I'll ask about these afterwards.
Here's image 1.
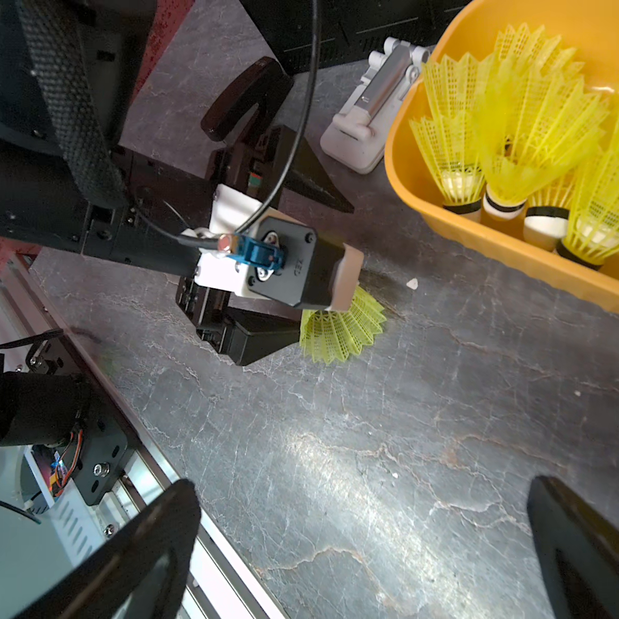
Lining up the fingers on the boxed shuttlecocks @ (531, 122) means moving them ten centimetres to the right and eight centimetres up.
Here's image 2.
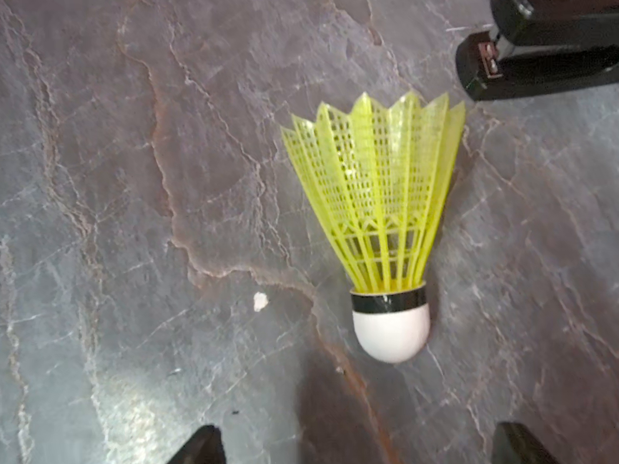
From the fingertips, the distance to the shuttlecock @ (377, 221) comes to six centimetres.
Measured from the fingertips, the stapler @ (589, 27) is sixteen centimetres away.
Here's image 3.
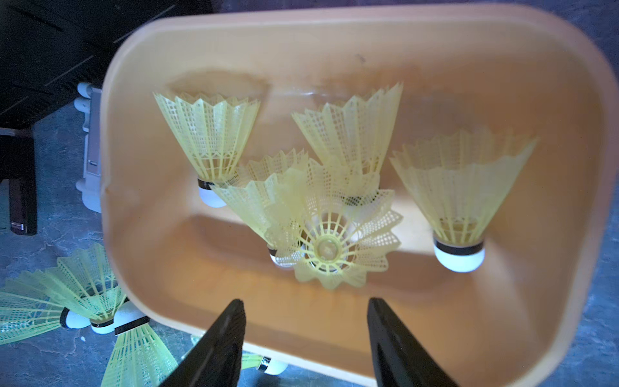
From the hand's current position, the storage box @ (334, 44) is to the right.
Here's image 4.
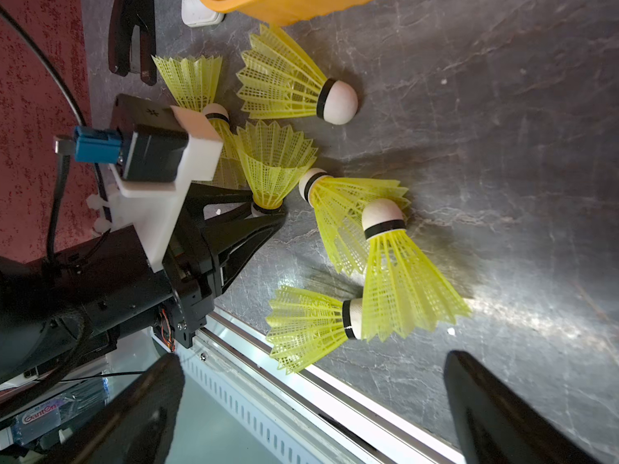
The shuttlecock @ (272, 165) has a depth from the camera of twenty-one centimetres.
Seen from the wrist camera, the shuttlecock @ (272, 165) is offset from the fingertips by three centimetres to the left.
